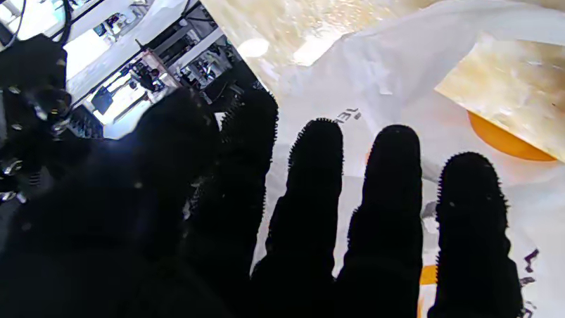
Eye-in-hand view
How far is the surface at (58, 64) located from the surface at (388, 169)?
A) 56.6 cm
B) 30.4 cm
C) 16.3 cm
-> C
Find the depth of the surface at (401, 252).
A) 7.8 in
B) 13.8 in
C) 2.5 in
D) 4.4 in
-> D
